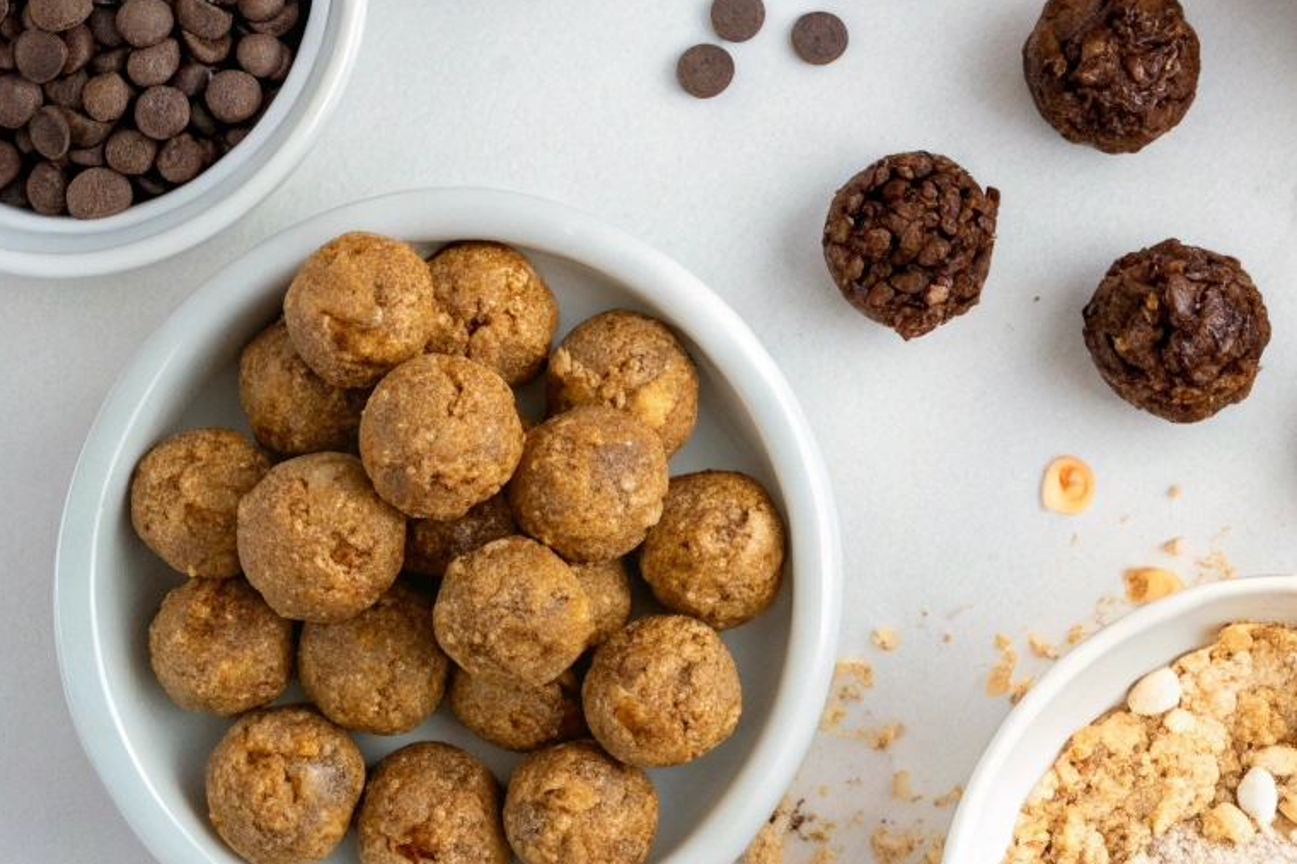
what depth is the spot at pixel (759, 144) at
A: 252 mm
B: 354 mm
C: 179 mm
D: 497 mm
D

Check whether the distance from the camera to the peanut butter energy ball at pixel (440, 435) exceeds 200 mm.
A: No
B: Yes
B

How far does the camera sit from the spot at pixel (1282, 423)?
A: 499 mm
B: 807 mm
A

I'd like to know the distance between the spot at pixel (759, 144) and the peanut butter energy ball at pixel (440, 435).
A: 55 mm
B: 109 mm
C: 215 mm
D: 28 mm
B

